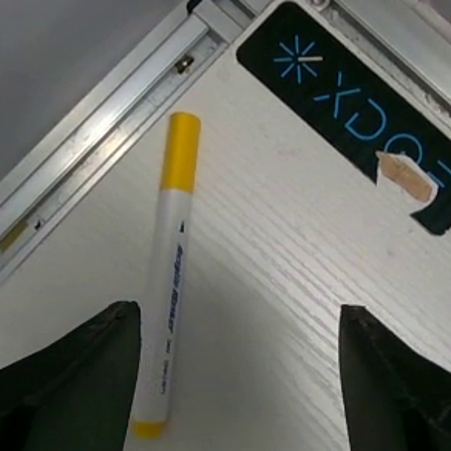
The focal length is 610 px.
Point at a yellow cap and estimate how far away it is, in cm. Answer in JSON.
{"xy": [186, 127], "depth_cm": 23.6}
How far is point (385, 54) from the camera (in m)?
0.278
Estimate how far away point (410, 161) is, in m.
0.245
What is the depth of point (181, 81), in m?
0.267
